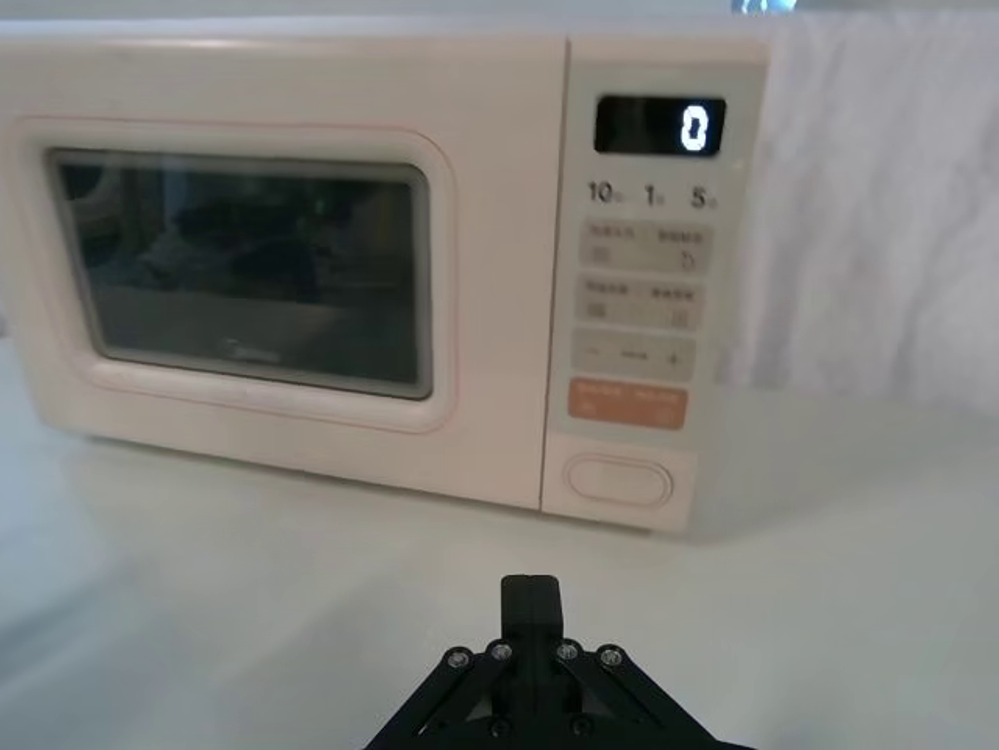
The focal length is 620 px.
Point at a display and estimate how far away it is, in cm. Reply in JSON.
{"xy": [650, 125], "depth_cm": 25.4}
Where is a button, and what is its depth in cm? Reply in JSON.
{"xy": [609, 480], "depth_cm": 32.7}
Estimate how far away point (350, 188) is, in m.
0.30
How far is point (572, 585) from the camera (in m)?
0.31
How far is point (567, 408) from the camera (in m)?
0.32
